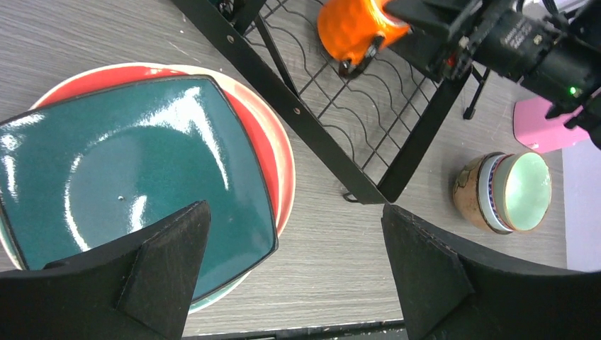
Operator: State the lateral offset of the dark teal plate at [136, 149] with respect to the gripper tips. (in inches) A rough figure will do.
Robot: left 5 in
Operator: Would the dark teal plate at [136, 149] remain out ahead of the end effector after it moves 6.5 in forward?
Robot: no
